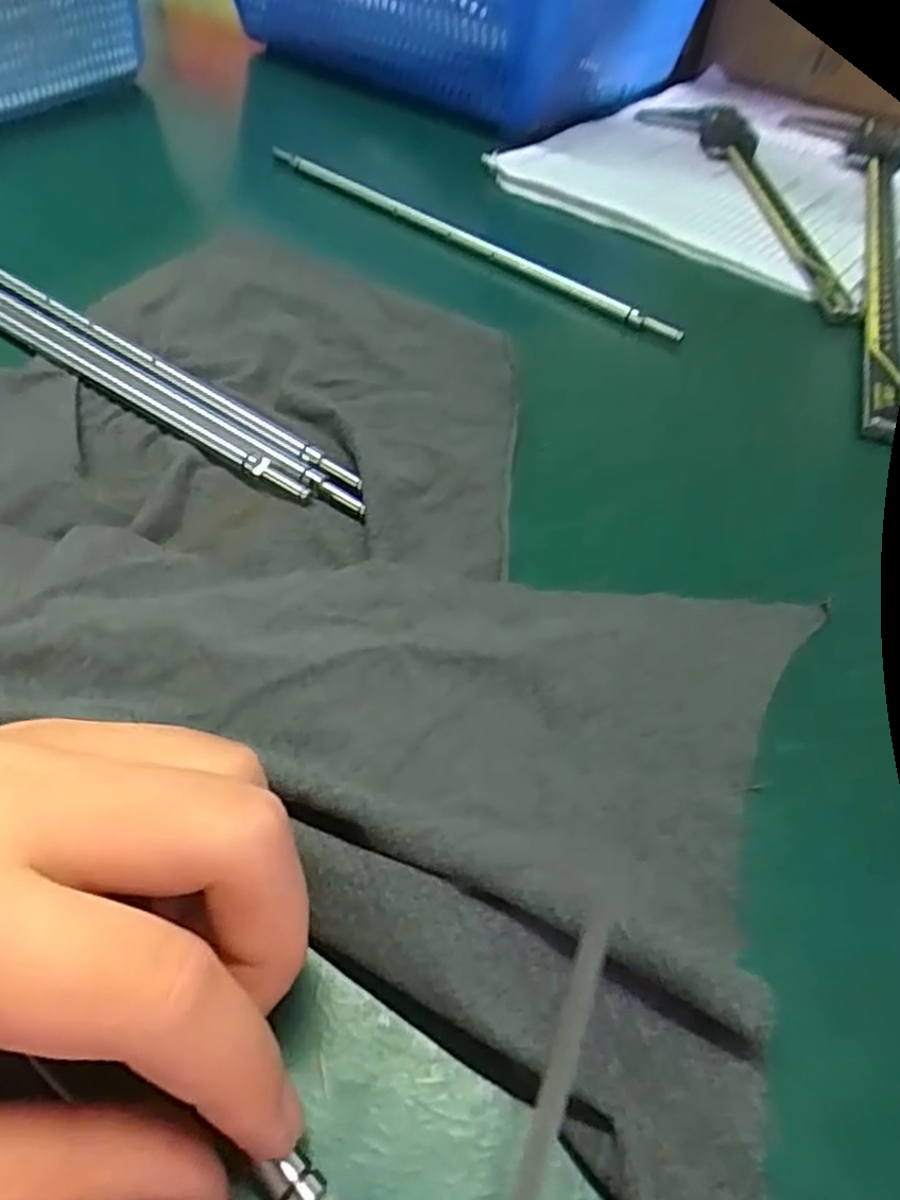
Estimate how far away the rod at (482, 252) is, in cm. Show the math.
Edge pixels: (273, 153), (682, 340)
Physical span across the view: about 23.4 cm
Span in pixels = sqrt((682 - 273)^2 + (340 - 153)^2) = 450 px
Focal length: about 750 px
Depth = focal length * physical span / span in pixels = 750 * 23.4 / 450 = 39.0 cm
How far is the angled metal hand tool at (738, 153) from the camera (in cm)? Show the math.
Edge pixels: (657, 108), (856, 317)
Physical span across the view: about 17.1 cm
Span in pixels = sqrt((856 - 657)^2 + (317 - 108)^2) = 289 px
Depth = focal length * physical span / span in pixels = 750 * 17.1 / 289 = 44.4 cm
